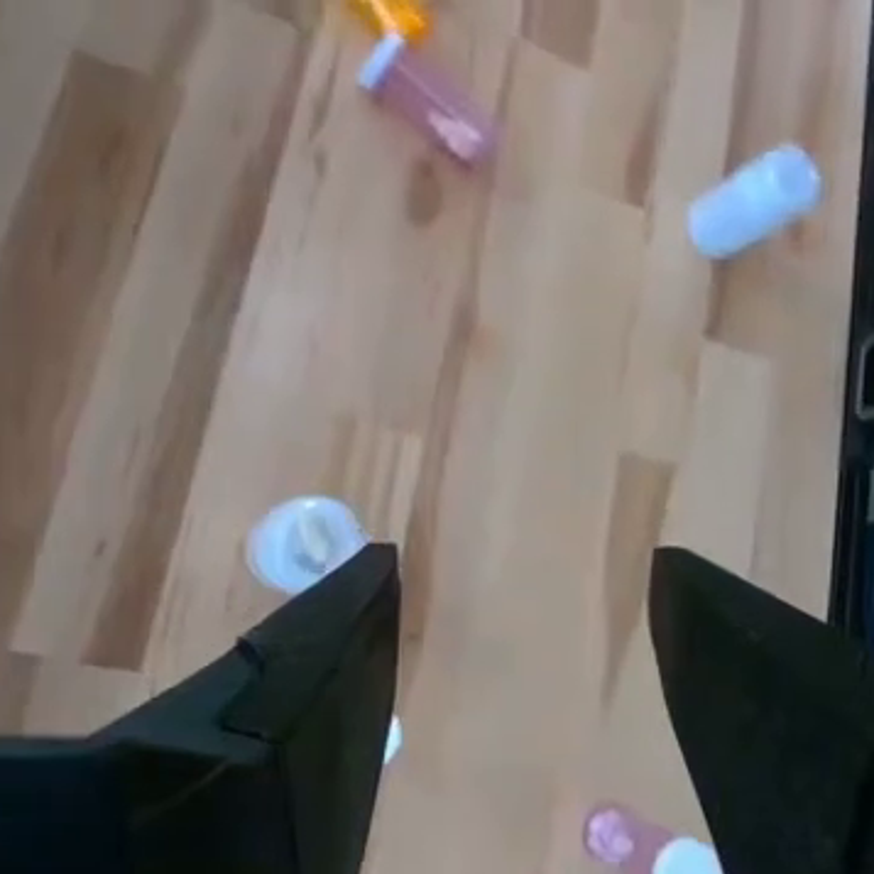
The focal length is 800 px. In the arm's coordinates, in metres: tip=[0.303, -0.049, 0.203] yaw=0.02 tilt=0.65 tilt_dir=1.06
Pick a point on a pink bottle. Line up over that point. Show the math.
Pink bottle: pixel (400, 82)
Where the gripper would land: (300, 600)
Offset right in the image ≈ 0.036 m
Offset up in the image ≈ 0.231 m
Image right, in the arm's axes = (cos(yaw), sin(yaw)) = (cos(0.02), sin(0.02)) = (1.000, 0.020)
Image up, in the arm's axes = (-sin(yaw), cos(yaw)) = (-0.020, 1.000)
Move = offset right × image right + offset up × image up = 0.036 × (1.000, 0.020) + 0.231 × (-0.020, 1.000) = (0.031, 0.232) m
Goal = tip + move = (0.303, -0.049) + (0.031, 0.232) = (0.334, 0.183) m
Length of the move = √(0.031² + 0.232²) = 0.234 m
Lined up already (within 0.02 m)? 0.234 ≥ 0.02, so no
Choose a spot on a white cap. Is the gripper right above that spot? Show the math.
White cap: pixel (765, 197)
Where the gripper would land: (300, 600)
Offset right in the image ≈ 0.197 m
Offset up in the image ≈ 0.181 m
Image right, in the arm's axes = (cos(yaw), sin(yaw)) = (cos(0.02), sin(0.02)) = (1.000, 0.020)
Image up, in the arm's axes = (-sin(yaw), cos(yaw)) = (-0.020, 1.000)
Move = offset right × image right + offset up × image up = 0.197 × (1.000, 0.020) + 0.181 × (-0.020, 1.000) = (0.193, 0.185) m
Goal = tip + move = (0.303, -0.049) + (0.193, 0.185) = (0.496, 0.136) m
Length of the move = √(0.193² + 0.185²) = 0.267 m
Lined up (within 0.02 m)? 0.267 ≥ 0.02, so no
